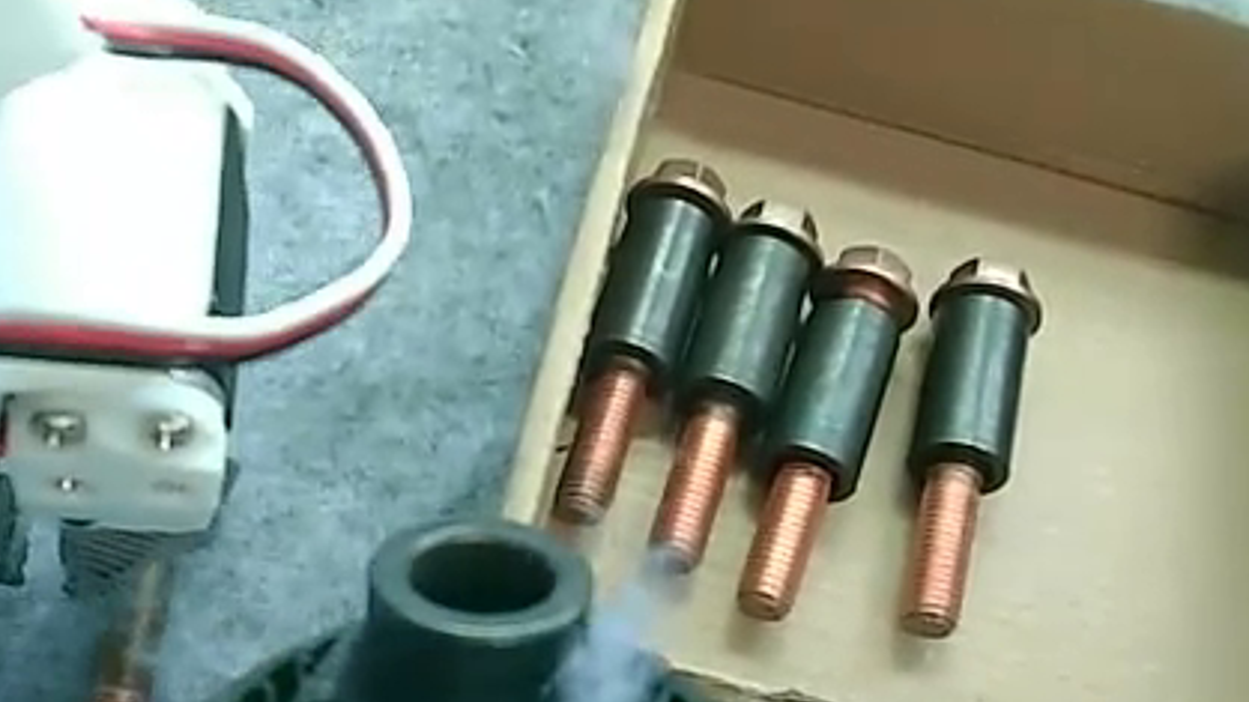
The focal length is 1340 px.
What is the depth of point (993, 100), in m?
0.28
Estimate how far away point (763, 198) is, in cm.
27.9
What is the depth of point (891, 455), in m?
0.25
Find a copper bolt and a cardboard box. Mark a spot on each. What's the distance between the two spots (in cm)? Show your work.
Copper bolt: at (948, 497), depth ≈ 23.7 cm
Cardboard box: at (1196, 694), depth ≈ 23.7 cm
Offset across the image ≈ 5.5 cm
Depth offset = 23.7 - 23.7 = 0.0 cm
Total distance = √(offset across the image² + depth offset²) = √(5.5² + 0.0²) = 5.5 cm
